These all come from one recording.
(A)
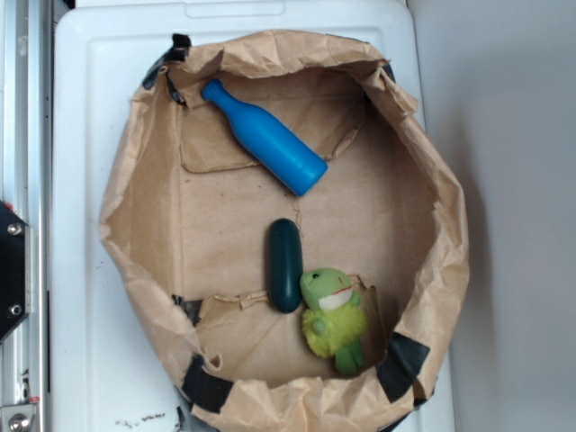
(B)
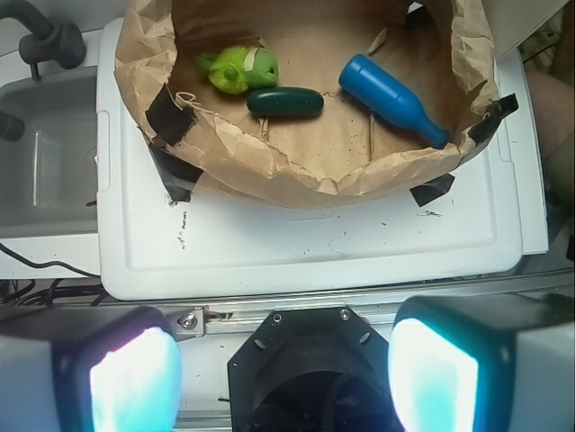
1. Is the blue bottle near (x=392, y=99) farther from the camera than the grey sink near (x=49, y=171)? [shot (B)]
No.
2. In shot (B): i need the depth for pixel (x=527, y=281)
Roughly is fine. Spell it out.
Twenty-seven centimetres.
